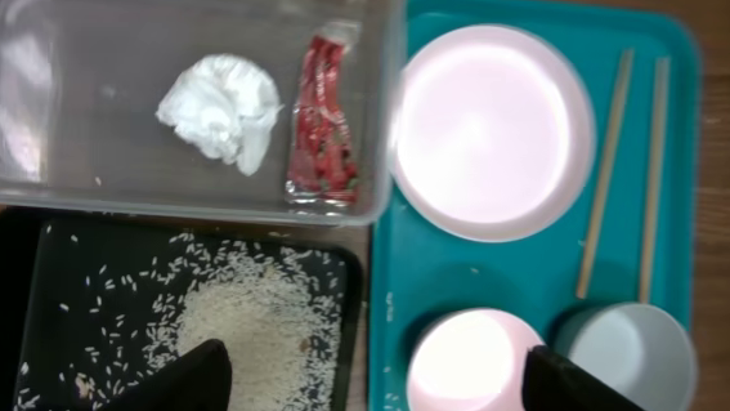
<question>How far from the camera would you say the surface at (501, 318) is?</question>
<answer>Looking through the camera, the surface at (501, 318) is about 0.33 m away.</answer>
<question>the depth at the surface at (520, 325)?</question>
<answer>The distance from the camera to the surface at (520, 325) is 0.33 m.</answer>
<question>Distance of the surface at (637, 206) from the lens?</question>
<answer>In camera coordinates, the surface at (637, 206) has a depth of 0.39 m.</answer>
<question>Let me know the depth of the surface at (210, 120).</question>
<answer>The distance between the lens and the surface at (210, 120) is 0.31 m.</answer>
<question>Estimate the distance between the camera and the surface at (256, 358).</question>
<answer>The camera's distance to the surface at (256, 358) comes out to 0.34 m.</answer>
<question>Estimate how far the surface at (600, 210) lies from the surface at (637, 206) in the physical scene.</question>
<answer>From the surface at (637, 206) to the surface at (600, 210) it is 0.04 m.</answer>
